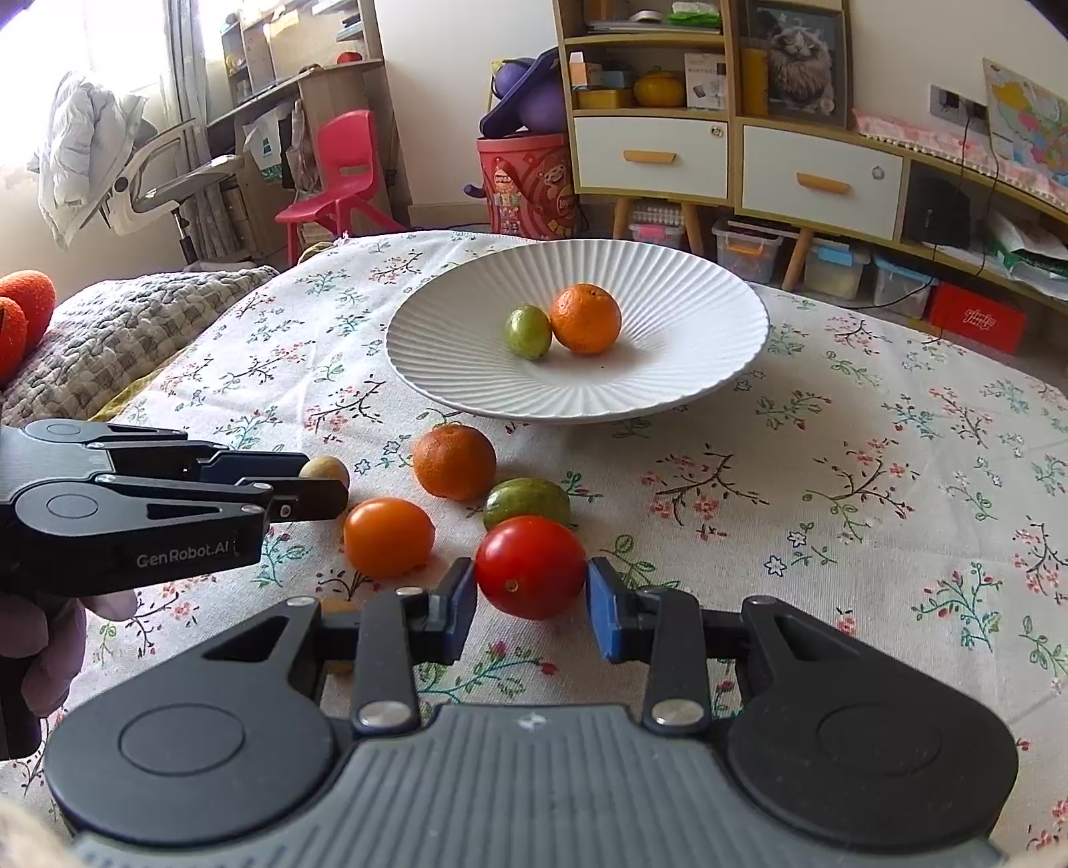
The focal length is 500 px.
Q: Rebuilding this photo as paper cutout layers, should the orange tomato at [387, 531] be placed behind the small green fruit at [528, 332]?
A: no
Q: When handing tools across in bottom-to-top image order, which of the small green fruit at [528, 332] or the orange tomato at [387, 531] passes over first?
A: the orange tomato
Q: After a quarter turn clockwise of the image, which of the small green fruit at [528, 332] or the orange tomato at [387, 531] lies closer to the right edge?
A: the small green fruit
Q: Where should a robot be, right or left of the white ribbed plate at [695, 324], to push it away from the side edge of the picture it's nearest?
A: right
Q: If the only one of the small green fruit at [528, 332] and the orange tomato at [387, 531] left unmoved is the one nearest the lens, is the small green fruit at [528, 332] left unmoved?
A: no
